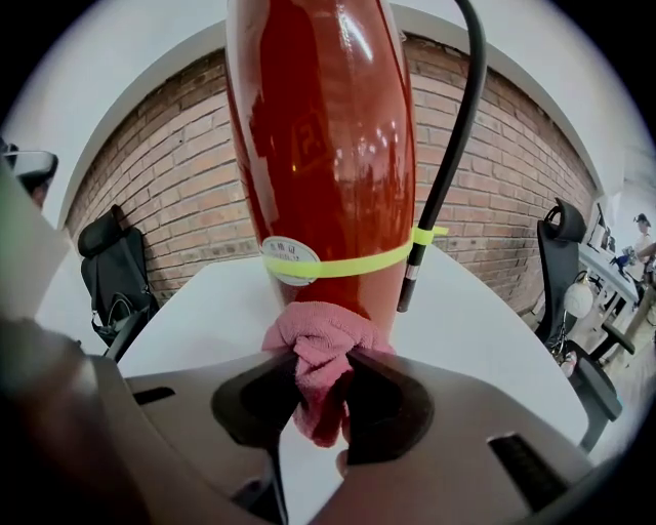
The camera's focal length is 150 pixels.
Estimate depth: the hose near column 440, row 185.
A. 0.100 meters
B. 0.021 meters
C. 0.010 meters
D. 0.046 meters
A
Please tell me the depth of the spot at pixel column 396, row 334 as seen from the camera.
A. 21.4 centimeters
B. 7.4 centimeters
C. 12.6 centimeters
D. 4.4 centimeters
A
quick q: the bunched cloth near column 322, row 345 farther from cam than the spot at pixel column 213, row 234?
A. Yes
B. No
B
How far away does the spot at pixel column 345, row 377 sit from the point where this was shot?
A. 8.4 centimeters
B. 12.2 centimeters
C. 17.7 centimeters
A
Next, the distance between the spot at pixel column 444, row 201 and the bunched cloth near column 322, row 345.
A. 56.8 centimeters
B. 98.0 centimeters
A
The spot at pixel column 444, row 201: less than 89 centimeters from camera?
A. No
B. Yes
B
